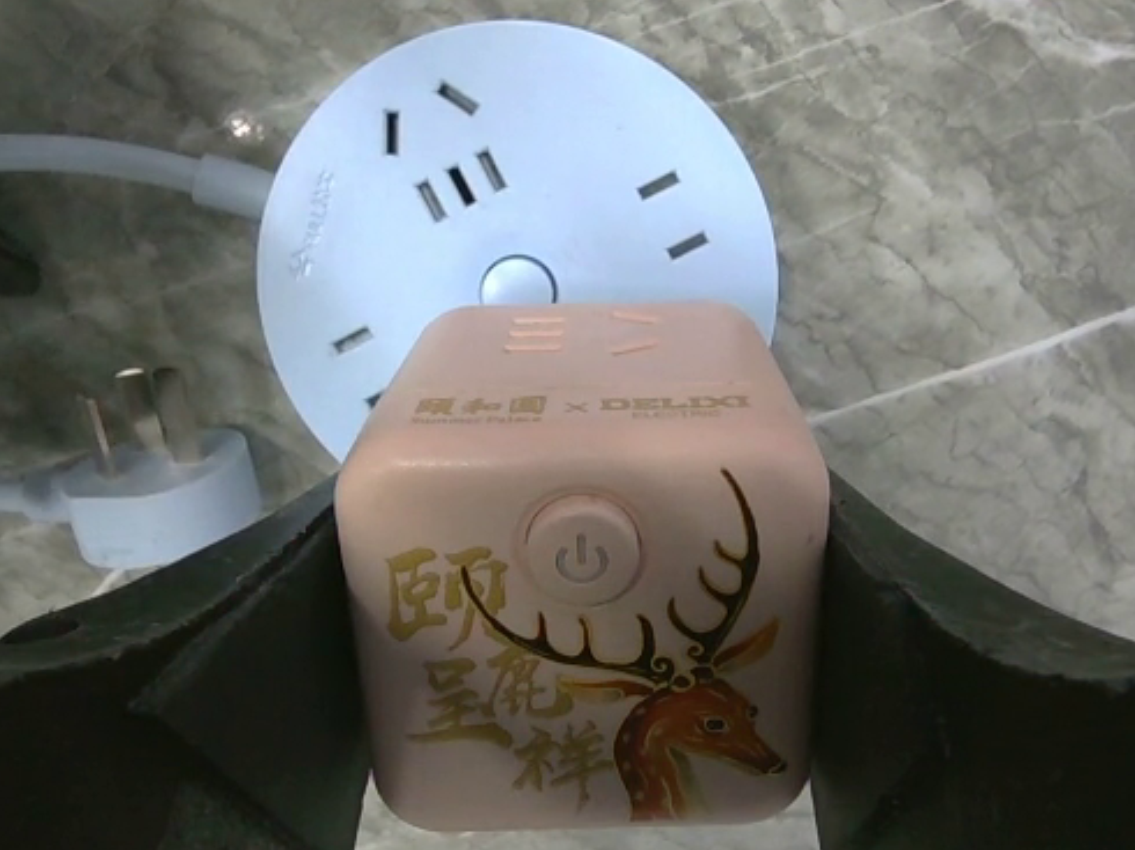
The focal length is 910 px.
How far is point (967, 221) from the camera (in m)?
0.203
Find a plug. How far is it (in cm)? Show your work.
Pixel: (151, 499)
Endpoints: (63, 506), (229, 429)
Size in pixels = sqrt((229 - 63)^2 + (506 - 429)^2) = 183 px
Actual size ≈ 3.7 cm
Distance from the camera = focal length * actual size / size in pixels = 910 * 3.7 / 183 = 18.4 cm
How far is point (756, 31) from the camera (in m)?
0.192
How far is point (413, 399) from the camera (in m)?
0.110
